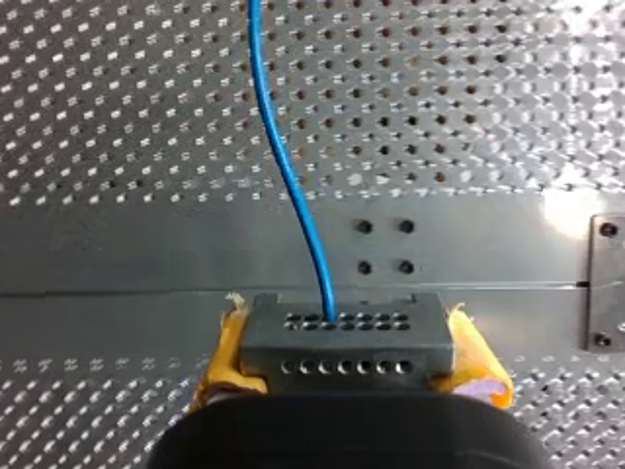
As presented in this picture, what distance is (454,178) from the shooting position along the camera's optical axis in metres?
0.417

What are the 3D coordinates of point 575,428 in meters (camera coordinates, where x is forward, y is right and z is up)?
(0.430, 0.196, -0.145)

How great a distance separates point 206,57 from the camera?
0.422m

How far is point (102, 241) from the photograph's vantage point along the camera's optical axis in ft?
1.454

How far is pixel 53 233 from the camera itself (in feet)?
1.462

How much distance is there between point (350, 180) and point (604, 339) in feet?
0.710

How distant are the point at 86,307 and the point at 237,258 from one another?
0.121 m

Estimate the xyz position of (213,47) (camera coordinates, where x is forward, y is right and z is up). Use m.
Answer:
(0.421, -0.069, 0.131)

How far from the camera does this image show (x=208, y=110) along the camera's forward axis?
426 millimetres

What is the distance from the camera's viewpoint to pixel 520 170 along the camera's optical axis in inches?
16.25

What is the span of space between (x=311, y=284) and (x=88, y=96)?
0.683 feet

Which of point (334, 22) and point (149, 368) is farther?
point (149, 368)

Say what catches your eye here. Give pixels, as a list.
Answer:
- grey rectangular connector (346,327)

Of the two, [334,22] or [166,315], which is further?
[166,315]

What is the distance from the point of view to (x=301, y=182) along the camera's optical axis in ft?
1.409

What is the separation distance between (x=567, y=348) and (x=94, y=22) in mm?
412

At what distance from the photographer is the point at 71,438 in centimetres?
46.3
